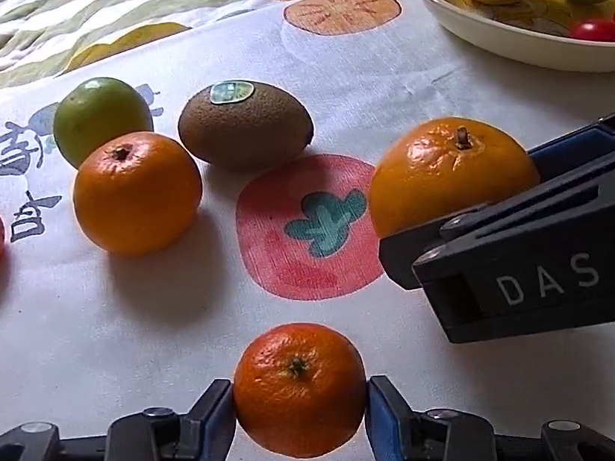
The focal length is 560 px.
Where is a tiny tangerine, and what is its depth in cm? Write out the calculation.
Position in the image: (301, 376)
Edges: (299, 323), (299, 457)
Apparent size = 457 - 323 = 134 px
Real size ≈ 3.5 cm
Distance = focal length × real size / apparent size = 560 × 3.5 / 134 = 14.6 cm
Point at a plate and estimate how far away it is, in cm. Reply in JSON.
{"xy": [525, 33], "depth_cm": 26.5}
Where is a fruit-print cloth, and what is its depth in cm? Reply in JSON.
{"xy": [72, 336], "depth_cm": 22.3}
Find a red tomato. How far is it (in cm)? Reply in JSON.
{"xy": [595, 29], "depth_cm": 27.5}
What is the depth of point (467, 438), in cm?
9.3
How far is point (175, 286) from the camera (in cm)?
23.3
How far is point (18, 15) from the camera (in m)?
0.933
